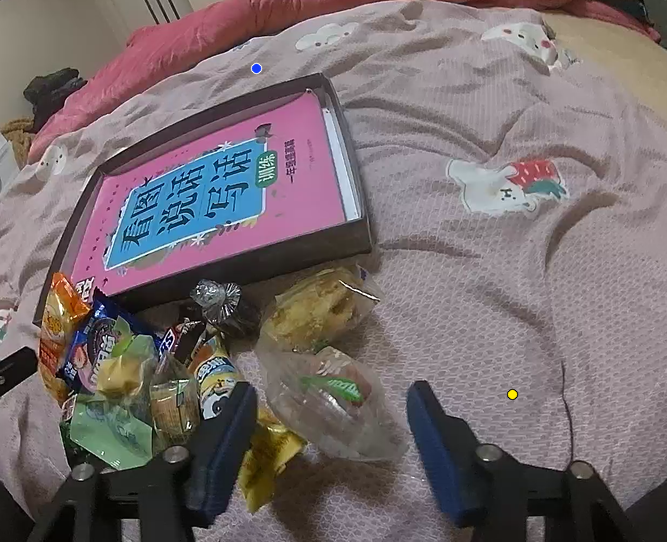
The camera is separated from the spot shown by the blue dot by 39.6 cm.
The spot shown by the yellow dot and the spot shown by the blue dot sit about 47.3 cm from each other.
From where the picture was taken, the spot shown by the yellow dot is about 13.4 cm away.
